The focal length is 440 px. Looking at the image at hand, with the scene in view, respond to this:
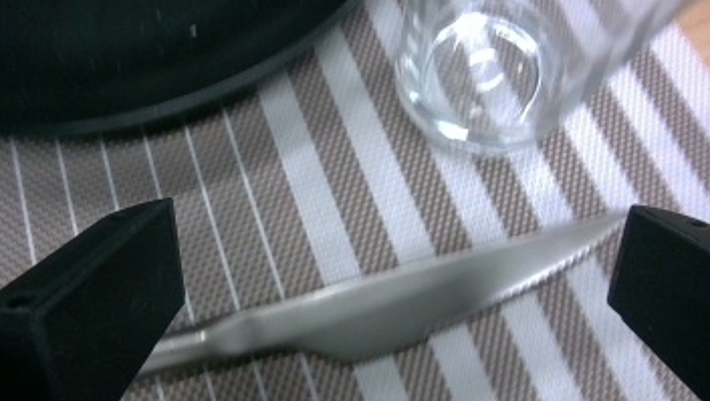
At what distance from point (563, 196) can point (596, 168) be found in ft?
0.05

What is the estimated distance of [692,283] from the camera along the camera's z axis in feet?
0.23

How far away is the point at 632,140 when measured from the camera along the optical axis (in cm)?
14.5

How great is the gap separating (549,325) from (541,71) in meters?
0.09

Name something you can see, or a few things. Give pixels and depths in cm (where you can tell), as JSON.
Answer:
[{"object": "plate", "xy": [130, 31], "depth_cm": 14.1}, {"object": "knife", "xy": [402, 299], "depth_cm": 12.2}, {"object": "glass", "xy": [479, 83]}]

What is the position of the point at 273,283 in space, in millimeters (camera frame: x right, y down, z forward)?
(-24, 24, 126)

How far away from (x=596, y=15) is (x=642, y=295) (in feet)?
0.40

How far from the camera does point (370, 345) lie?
12.0 cm

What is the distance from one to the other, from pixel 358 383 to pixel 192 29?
121 mm

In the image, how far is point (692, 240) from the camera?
0.07 metres

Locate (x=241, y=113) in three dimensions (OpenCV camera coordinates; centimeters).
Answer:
(-3.7, -2.8, 14.1)

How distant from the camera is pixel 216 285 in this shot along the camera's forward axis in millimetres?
125

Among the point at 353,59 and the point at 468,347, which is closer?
the point at 468,347

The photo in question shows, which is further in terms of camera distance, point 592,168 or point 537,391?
point 592,168

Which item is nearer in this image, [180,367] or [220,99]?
[180,367]

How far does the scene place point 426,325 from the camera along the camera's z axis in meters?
0.12

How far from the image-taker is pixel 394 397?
0.12 meters

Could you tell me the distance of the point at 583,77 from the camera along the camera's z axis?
15.1 centimetres
